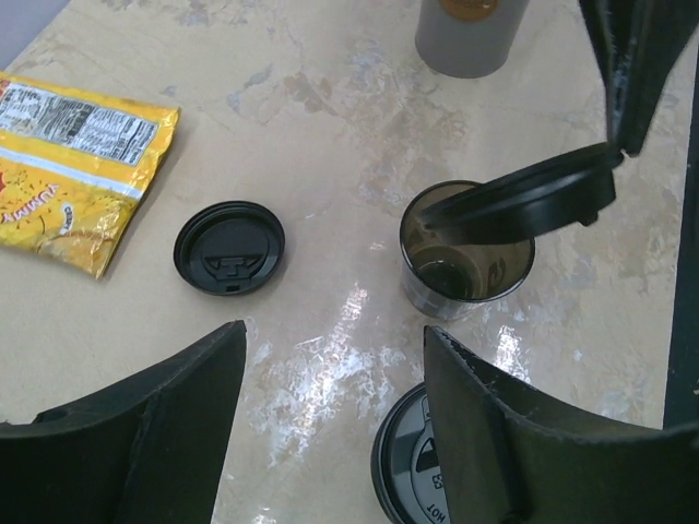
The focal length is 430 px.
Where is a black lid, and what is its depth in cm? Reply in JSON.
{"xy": [559, 191], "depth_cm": 15.2}
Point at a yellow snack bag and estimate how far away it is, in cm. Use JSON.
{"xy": [81, 152], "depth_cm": 38.0}
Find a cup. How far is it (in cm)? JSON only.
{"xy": [448, 278], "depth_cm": 36.5}
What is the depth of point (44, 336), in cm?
34.4
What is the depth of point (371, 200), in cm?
39.7
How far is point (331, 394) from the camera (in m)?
0.330
